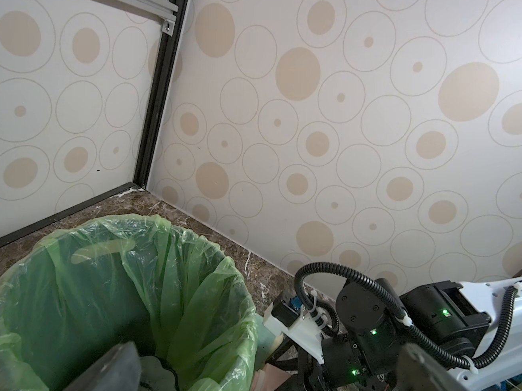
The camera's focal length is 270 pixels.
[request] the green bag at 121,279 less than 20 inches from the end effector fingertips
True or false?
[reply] true
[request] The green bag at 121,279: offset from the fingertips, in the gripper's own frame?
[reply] left by 6.6 inches, down by 4.8 inches and forward by 7.0 inches
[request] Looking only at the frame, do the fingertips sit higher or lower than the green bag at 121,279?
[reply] lower
